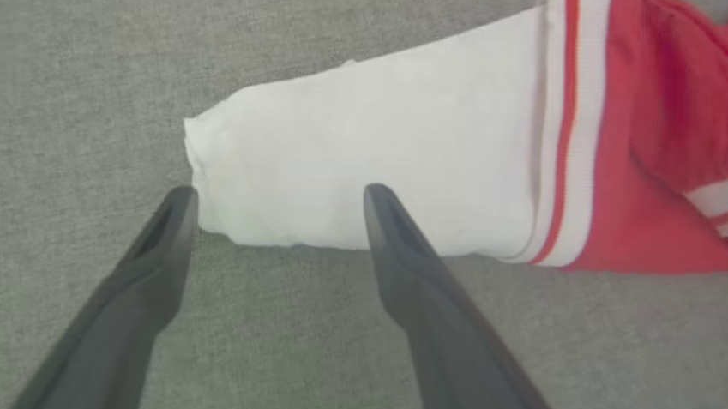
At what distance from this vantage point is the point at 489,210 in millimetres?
135

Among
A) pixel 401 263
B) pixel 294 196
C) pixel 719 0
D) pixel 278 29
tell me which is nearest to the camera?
pixel 401 263

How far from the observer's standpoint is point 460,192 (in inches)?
5.32

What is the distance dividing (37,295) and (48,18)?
11.3cm

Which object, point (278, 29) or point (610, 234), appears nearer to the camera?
point (610, 234)

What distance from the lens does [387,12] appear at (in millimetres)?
177

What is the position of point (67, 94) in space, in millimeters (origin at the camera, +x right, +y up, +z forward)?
(-115, 42, 144)

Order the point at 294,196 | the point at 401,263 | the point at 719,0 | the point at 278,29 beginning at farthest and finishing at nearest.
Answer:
the point at 719,0 → the point at 278,29 → the point at 294,196 → the point at 401,263

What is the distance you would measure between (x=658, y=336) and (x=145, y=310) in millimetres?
179

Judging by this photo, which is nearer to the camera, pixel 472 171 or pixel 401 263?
pixel 401 263

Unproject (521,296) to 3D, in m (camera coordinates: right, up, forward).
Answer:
(0.055, -0.032, 0.162)

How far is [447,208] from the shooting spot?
5.35 inches

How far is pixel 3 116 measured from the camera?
0.138 metres

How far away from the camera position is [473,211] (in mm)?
136

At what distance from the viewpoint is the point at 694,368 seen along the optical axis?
0.565ft

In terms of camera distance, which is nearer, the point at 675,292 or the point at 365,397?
the point at 365,397

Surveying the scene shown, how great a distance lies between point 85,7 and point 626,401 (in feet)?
0.846

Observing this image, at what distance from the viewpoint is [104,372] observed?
0.189 feet

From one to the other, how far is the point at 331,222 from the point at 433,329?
67 mm

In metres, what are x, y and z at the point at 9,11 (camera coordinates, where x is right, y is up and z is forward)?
(-0.149, 0.081, 0.147)

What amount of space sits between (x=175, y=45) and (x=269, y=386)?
0.133 meters

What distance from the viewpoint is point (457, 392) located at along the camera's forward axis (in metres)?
0.066
